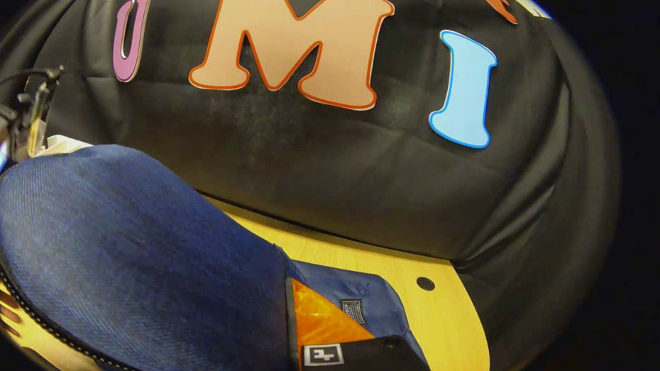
**Is pixel (423, 240) further away from the camera than pixel (385, 128)?
Options: Yes | No**
Yes

**Report the depth value at pixel (428, 152).
Options: 764 mm | 438 mm | 250 mm | 143 mm**
438 mm

**How far from the camera would you say pixel (434, 115) is?
Options: 40 mm | 87 mm | 409 mm | 189 mm**
409 mm

**Which is the more faraway one, pixel (446, 163) or pixel (348, 232)?
Options: pixel (446, 163) | pixel (348, 232)**
pixel (348, 232)

**Estimate the distance from the camera to pixel (407, 226).
Options: 1030 mm | 507 mm**
507 mm

